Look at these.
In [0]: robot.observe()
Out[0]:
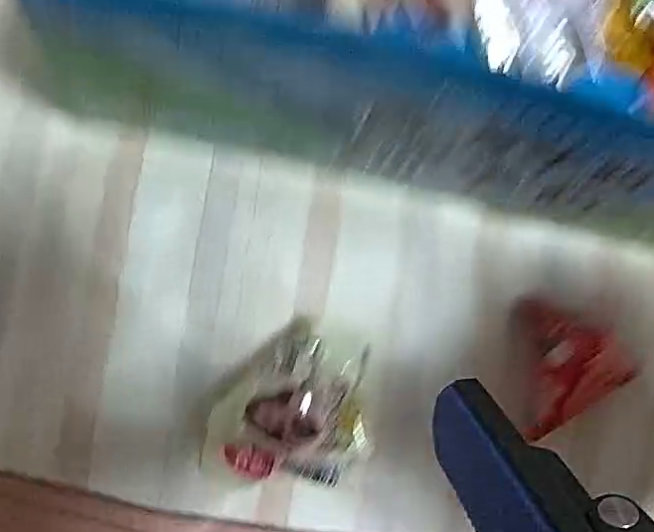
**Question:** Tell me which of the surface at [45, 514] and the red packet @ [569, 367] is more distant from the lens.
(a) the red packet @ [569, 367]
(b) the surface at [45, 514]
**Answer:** a

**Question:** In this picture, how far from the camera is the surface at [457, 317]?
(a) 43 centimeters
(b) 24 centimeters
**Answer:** b

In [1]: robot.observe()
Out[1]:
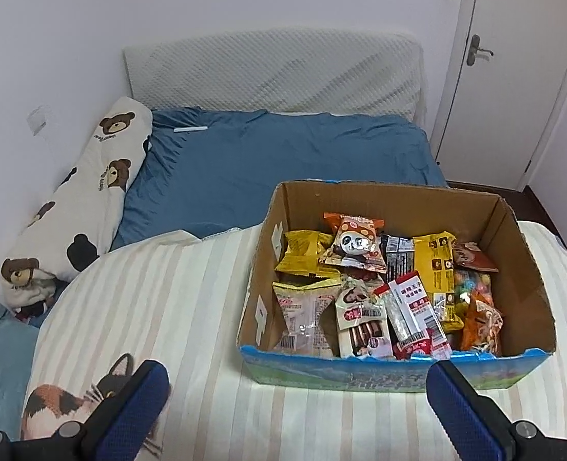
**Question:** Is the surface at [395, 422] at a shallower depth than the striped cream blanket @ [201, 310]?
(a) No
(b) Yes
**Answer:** b

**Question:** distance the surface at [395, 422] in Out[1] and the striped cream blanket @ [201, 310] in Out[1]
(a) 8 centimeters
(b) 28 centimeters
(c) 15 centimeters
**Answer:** b

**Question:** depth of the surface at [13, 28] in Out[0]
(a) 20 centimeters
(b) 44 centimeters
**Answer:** a

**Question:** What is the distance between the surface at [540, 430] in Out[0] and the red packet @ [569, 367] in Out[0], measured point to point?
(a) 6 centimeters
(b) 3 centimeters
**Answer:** b

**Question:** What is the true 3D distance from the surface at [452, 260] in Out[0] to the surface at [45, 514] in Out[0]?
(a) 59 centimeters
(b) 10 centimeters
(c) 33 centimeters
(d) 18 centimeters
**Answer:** d

